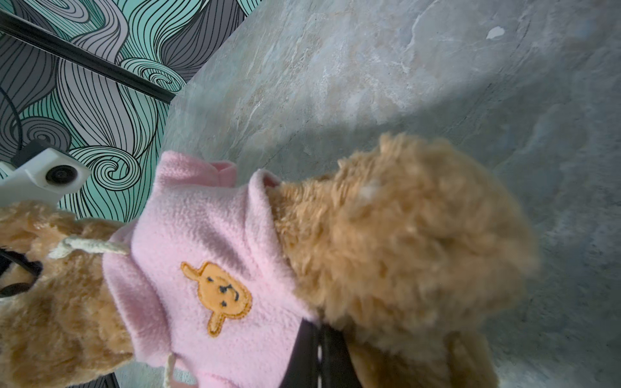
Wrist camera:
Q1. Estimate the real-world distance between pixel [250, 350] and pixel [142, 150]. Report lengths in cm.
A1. 79.0

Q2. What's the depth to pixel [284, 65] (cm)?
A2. 29.0

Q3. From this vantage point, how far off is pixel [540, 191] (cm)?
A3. 10.9

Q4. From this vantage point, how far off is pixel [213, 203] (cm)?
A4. 11.3

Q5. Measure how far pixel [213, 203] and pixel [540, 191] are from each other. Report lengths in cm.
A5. 16.5

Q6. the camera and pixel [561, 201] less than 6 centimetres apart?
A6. no

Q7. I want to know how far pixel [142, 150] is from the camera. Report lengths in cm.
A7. 67.9

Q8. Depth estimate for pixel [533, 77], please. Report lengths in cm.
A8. 11.9

